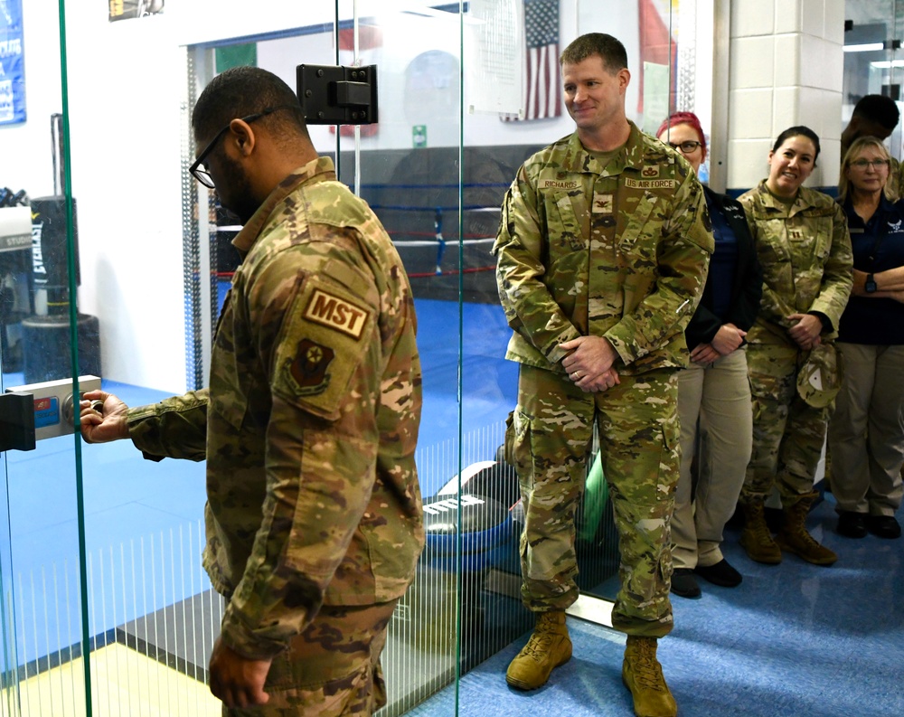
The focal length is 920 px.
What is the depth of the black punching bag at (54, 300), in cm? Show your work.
Edges: (53, 195), (62, 378)
True size ≈ 27.1 cm
Size in the image = √((62 − 53)² + (378 − 195)²) = 183 px
Depth = focal length × true size / size in the image = 920 × 27.1 / 183 = 136.2 cm
